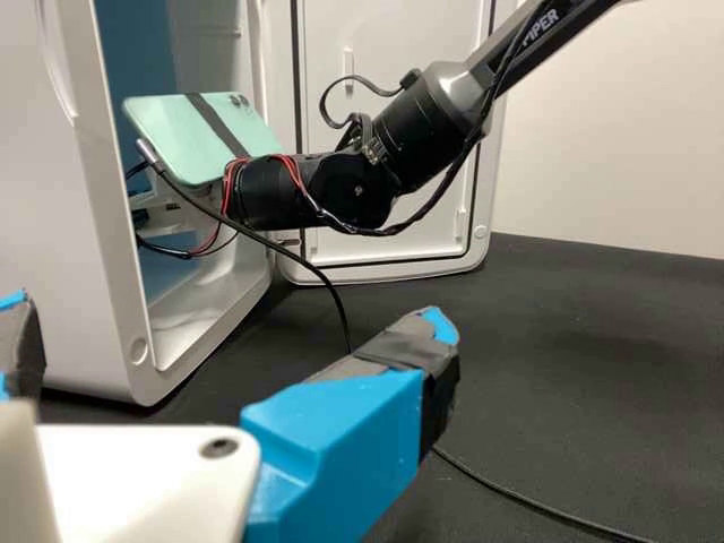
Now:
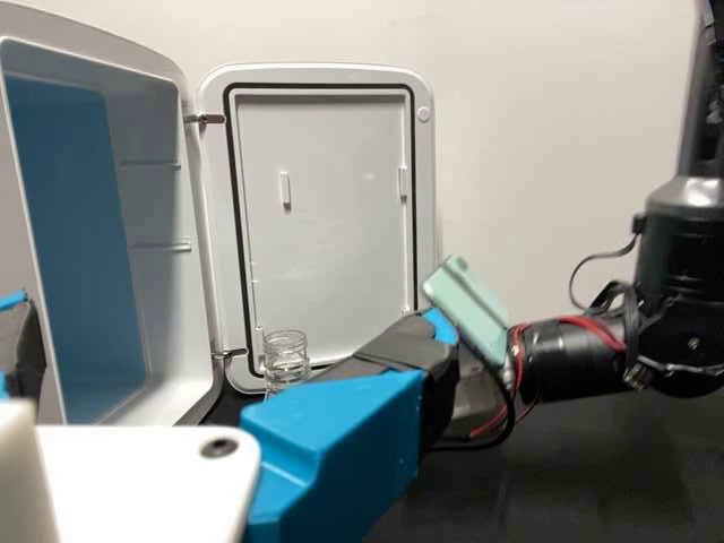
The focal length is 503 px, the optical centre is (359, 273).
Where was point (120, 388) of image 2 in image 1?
[176, 269]
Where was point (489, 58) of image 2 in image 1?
out of view
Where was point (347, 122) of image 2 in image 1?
out of view
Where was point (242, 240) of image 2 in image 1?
[301, 123]
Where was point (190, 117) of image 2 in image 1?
out of view
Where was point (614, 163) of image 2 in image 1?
[708, 61]
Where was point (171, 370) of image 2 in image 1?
[224, 255]
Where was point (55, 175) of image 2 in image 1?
[112, 34]
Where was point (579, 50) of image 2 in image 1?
out of view
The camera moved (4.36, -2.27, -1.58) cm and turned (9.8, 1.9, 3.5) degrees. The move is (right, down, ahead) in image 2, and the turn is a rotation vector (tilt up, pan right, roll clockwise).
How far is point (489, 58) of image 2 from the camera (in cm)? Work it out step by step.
Same point in image 1: out of view, so can't triangulate
Depth by eye ≈ 67.2 cm
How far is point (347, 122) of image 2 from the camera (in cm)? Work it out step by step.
Same point in image 1: out of view, so can't triangulate
Depth by eye ≈ 56.2 cm
